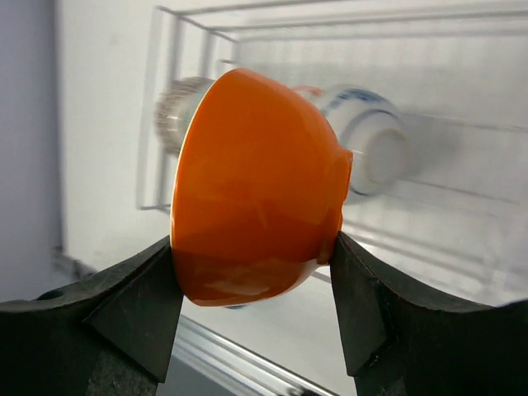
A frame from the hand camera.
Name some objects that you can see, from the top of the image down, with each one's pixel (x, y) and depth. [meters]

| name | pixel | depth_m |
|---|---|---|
| white blue bowl | [364, 122] | 0.265 |
| metal dish rack | [457, 223] | 0.341 |

